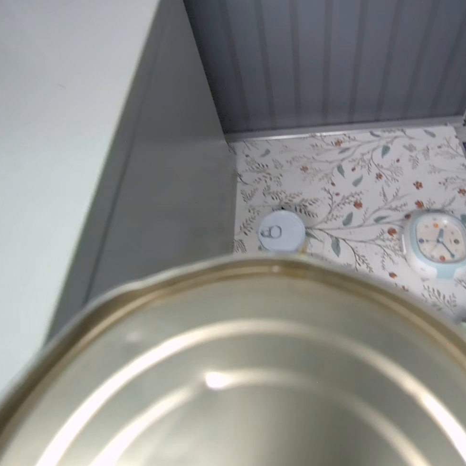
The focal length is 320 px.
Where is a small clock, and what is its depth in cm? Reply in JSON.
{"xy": [438, 245], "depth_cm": 49.4}
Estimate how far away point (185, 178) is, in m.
0.348
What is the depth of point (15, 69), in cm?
27.2
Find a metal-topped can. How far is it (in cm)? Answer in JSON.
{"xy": [261, 382], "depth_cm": 13.6}
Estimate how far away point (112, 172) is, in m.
0.211
